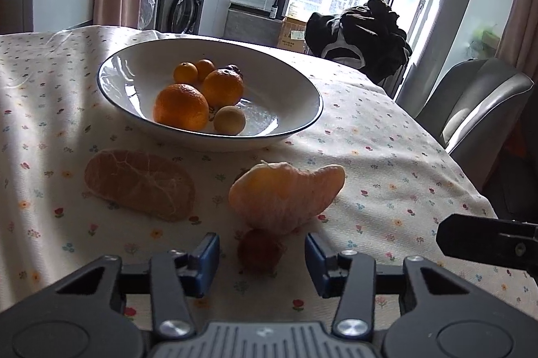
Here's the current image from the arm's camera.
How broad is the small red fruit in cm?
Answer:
Roughly 2.4 centimetres.
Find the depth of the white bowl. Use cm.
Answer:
Roughly 25.8 centimetres.
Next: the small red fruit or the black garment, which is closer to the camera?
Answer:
The small red fruit.
